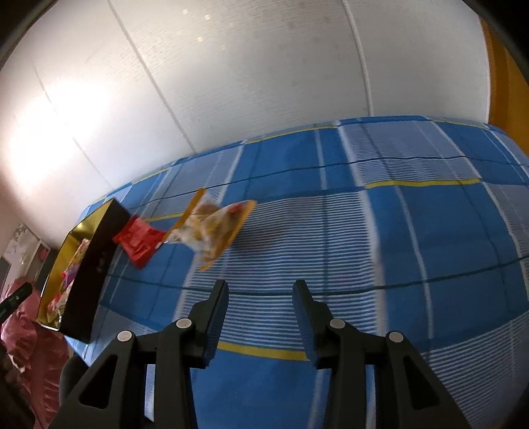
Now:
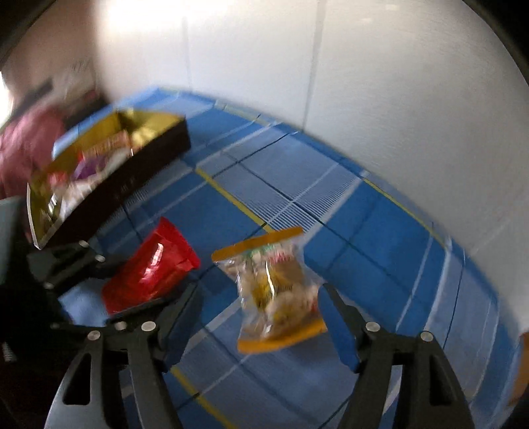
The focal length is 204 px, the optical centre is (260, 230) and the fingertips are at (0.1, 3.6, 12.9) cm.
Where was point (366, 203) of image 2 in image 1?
[253, 152]
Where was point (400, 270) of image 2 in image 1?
[301, 161]
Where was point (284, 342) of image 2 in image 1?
[228, 244]
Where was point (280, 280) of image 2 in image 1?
[202, 217]
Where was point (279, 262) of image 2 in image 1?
[199, 212]
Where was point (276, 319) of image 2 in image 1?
[211, 234]
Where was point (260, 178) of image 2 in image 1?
[178, 195]
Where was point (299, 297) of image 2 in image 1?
[216, 214]
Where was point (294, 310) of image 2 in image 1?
[218, 221]
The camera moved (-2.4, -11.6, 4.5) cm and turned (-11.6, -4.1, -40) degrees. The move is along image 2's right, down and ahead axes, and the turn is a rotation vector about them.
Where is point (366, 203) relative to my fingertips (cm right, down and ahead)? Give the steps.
In image 1: (253, 152)
Lens distortion: noticeable, but triangulation still works here
Corrected for the turn = (253, 152) rotated by (11.6, 4.1, 40) degrees = (339, 123)
Disparity in y = 123 - 203 = -80 px
Pixels from centre = 123 - 230 = -107 px
Depth = (focal length * move down - pixels from centre * move ahead) / disparity = (204 * (-11.6) - (-107) * 4.5) / (-80) = (-2366.4 - (-481.5)) / (-80) = -1884.9 / (-80) = 23.6 cm
Right of the camera ~ 13.8 cm
Down from the camera ~ -3.5 cm
From the fingertips = (right, down, depth) - fingertips = (13.8, -3.5, 23.6) - (0.1, 3.6, 12.9) = (13.7, -7.1, 10.7) cm
Would closing now pinch that exact spot? no
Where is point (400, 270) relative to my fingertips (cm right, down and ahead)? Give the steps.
In image 1: (301, 161)
Lens distortion: too large to triangulate
Estimated depth ~ 17.9 cm
Right of the camera ~ 15.2 cm
Down from the camera ~ 4.3 cm
From the fingertips = (right, down, depth) - fingertips = (15.2, 4.3, 17.9) - (0.1, 3.6, 12.9) = (15.1, 0.7, 5.0) cm
Would closing now pinch that exact spot? no
